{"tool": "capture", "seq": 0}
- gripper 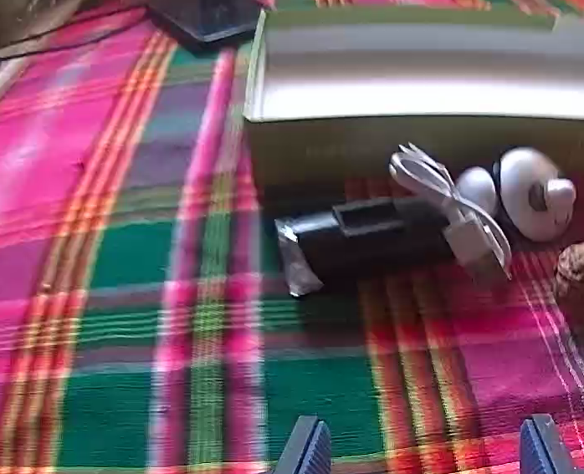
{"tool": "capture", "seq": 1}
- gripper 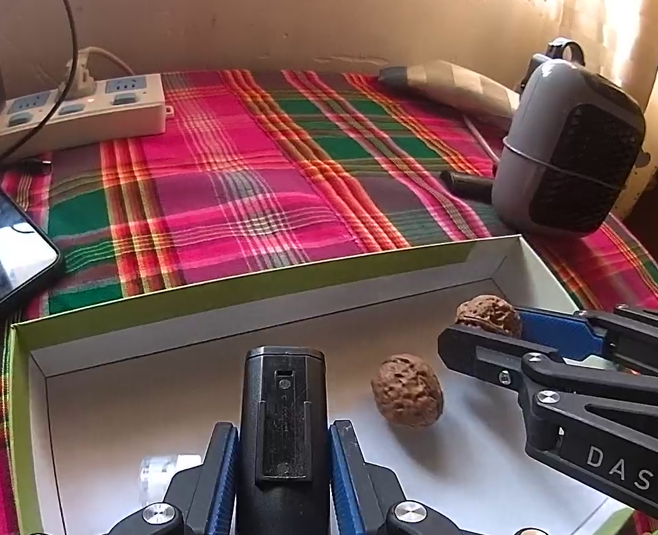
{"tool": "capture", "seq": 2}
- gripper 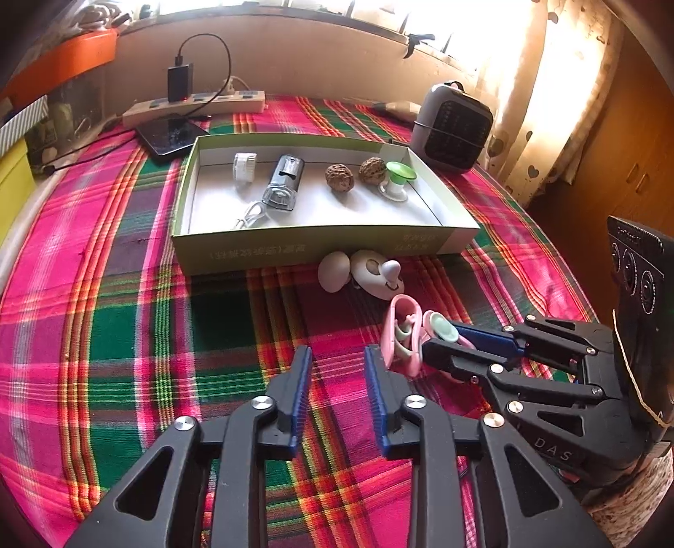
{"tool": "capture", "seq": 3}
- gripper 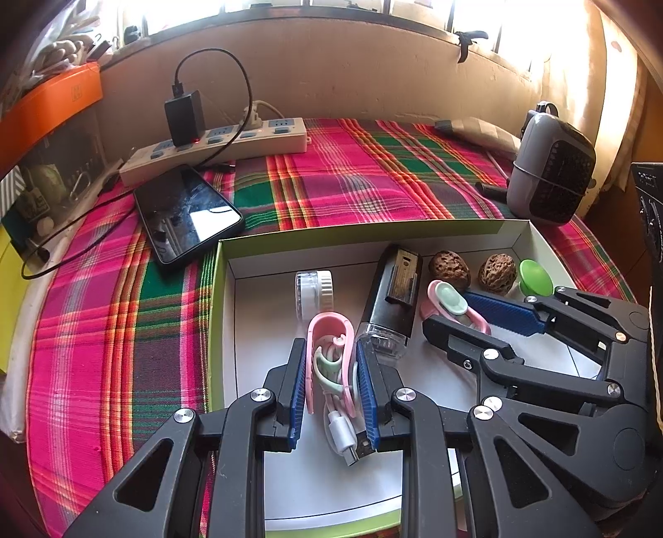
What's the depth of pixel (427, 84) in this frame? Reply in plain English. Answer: That's 0.365 m.
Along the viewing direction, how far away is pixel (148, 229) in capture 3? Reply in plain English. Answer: About 0.174 m.
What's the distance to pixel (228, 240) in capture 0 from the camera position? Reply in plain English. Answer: Around 0.217 m.
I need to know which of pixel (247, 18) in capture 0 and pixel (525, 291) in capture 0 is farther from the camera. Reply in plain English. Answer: I think pixel (247, 18) in capture 0.
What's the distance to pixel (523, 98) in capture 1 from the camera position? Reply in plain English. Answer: It's about 0.239 m away.
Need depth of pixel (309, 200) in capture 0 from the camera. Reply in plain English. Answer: 0.230 m.
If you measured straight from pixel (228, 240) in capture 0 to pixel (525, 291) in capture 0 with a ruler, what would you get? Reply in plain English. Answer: I'd say 0.122 m.
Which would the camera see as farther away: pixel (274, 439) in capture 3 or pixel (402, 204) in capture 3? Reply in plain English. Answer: That's pixel (402, 204) in capture 3.
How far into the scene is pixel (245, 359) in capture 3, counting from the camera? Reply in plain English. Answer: Close to 0.127 m.
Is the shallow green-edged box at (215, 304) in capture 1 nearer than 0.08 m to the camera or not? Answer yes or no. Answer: no
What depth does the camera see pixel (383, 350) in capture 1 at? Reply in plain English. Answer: It's roughly 0.179 m from the lens.
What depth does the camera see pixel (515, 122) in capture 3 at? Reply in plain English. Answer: The depth is 0.436 m.
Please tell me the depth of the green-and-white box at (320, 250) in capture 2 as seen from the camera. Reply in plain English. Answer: I'd say 0.168 m.
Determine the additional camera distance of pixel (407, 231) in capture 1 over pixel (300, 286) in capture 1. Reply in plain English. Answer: Approximately 0.089 m.
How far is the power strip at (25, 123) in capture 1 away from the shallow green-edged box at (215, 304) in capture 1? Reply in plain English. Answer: Looks like 0.224 m.
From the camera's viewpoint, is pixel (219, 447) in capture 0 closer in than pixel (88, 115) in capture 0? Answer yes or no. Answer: yes
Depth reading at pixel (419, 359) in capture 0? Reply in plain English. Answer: Around 0.167 m.
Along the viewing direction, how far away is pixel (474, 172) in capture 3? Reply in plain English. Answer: 0.296 m, roughly.
